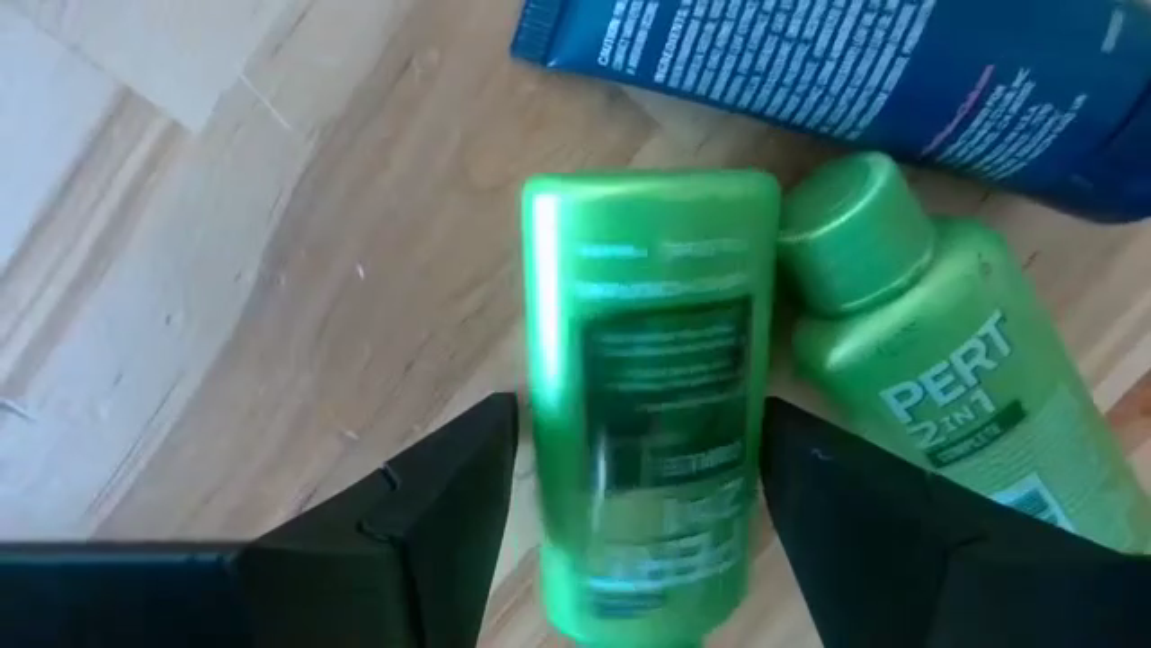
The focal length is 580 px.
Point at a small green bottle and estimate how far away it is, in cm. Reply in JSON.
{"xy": [650, 360], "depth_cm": 7.4}
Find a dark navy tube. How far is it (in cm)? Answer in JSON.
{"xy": [811, 72], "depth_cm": 7.6}
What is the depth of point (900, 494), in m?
0.068
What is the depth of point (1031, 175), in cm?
8.2
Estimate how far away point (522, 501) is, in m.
0.109
